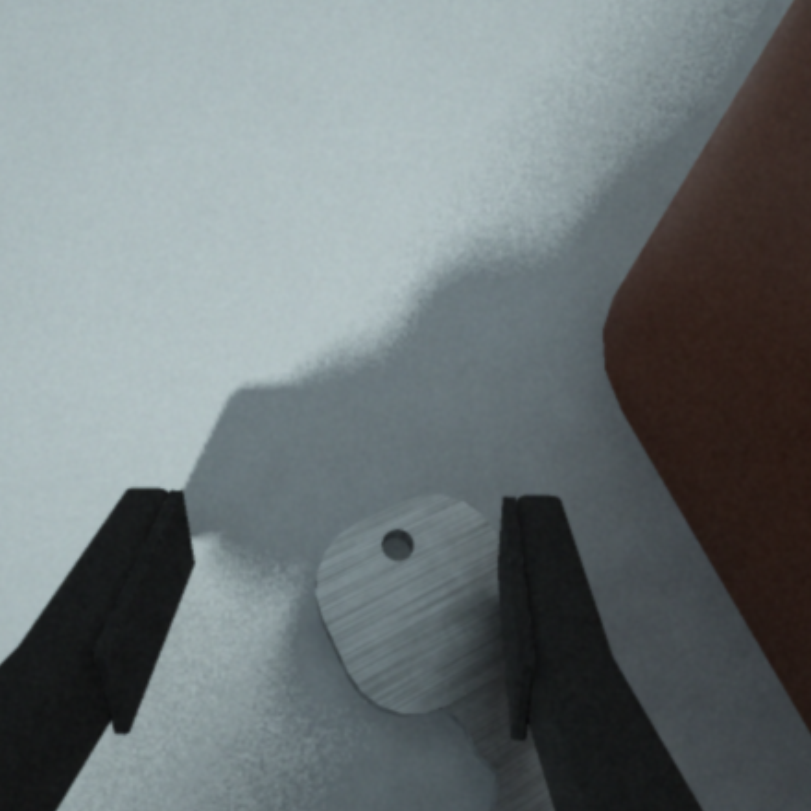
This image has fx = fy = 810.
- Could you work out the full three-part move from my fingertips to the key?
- In gripper coordinates, the offset from the fingertips to the key is 1.0 centimetres right, 1.2 centimetres down and 0.4 centimetres back.
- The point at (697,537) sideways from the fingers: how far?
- The horizontal offset in the image from the tool tip to the point at (697,537) is 4.6 centimetres right.
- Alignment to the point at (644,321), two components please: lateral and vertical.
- Aligning the claw with the point at (644,321) in the tool frame takes 3.8 centimetres right and 1.4 centimetres up.
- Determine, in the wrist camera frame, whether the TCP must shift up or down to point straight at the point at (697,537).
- To line up on the point at (697,537), the camera view shows the gripper should go down.
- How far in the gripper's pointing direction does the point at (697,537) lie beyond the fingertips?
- Measured along the approach axis, the fingertips are short of the point at (697,537) by 1.3 centimetres.
